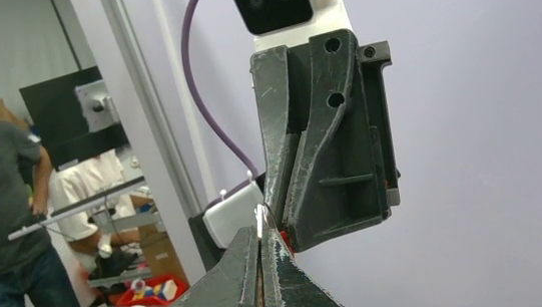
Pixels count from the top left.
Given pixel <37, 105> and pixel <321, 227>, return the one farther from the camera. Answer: Pixel <37, 105>, by depth.
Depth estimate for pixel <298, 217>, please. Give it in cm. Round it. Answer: Around 17 cm.
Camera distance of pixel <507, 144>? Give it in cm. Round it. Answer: Pixel <507, 144> sits about 70 cm away.
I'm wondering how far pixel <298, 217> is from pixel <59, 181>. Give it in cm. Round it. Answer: approx 157 cm
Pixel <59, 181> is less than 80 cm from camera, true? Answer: no
